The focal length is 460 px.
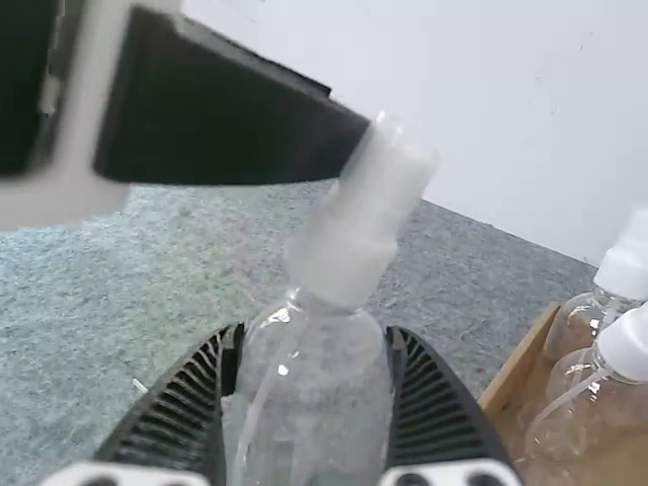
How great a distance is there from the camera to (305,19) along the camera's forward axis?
63.7cm

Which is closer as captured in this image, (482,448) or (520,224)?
(482,448)

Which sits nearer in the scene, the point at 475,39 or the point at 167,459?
the point at 167,459

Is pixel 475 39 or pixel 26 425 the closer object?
pixel 26 425

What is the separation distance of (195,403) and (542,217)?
573 millimetres

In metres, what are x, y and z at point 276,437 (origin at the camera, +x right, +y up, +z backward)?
(-0.014, -0.050, -0.117)

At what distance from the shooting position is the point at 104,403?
31.5 cm

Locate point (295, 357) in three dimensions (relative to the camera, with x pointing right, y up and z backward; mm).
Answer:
(-9, -28, -112)

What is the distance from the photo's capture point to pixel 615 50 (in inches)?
18.01

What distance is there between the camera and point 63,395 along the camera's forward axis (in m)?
0.321

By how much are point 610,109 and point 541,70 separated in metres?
0.083

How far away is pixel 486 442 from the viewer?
0.081 metres

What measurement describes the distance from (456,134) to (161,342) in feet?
1.469

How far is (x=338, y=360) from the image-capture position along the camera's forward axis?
112mm

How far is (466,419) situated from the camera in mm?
87

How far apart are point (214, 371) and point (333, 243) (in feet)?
0.131

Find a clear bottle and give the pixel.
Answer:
[308,401]

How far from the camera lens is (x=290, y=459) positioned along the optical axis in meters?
0.120
